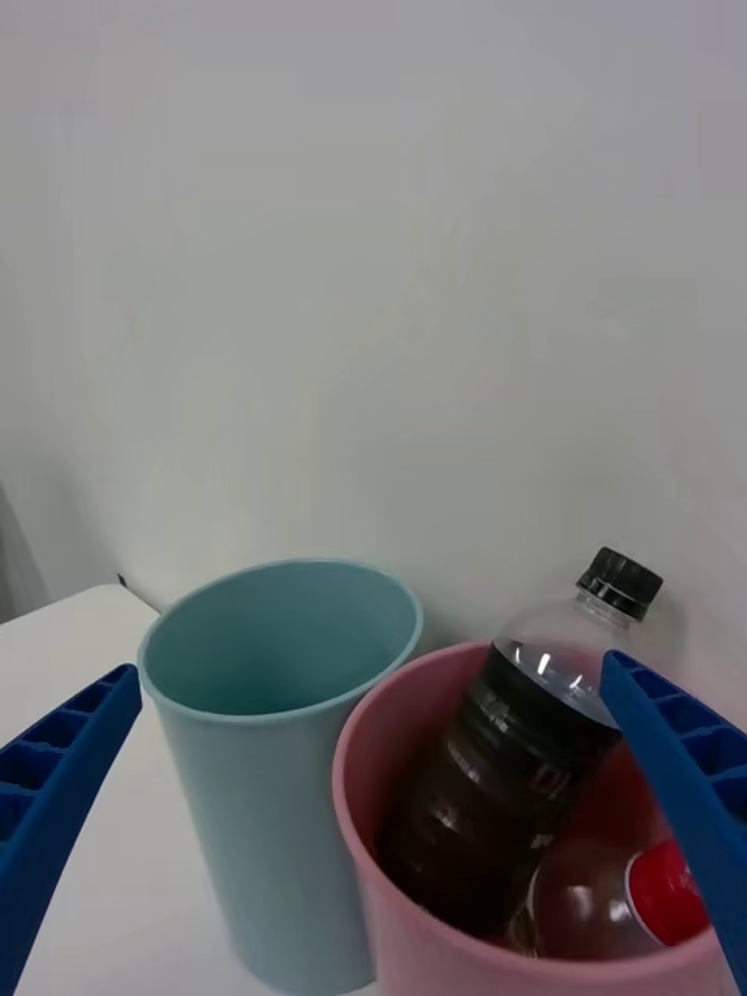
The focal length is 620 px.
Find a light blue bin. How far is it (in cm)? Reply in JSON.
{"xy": [263, 749], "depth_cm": 29.3}
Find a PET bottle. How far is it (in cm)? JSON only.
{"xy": [508, 761], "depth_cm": 25.5}
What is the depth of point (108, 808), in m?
0.522
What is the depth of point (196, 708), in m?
0.385
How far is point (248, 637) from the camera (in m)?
0.424
